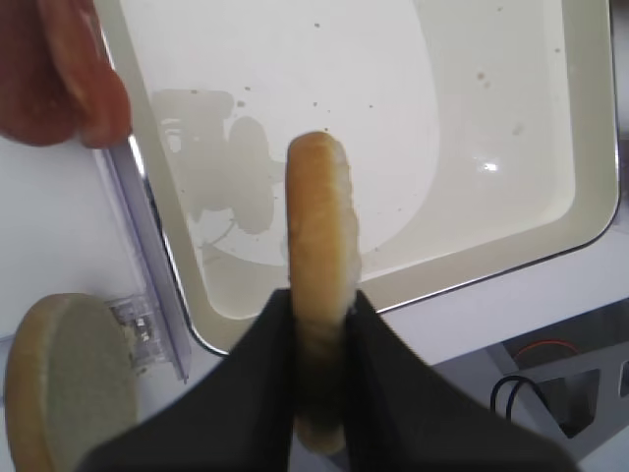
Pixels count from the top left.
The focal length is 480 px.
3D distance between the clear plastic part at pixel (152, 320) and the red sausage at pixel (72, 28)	5.8 inches.
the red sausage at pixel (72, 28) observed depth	7.1 inches.
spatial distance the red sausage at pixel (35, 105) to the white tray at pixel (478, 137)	8.7 inches.
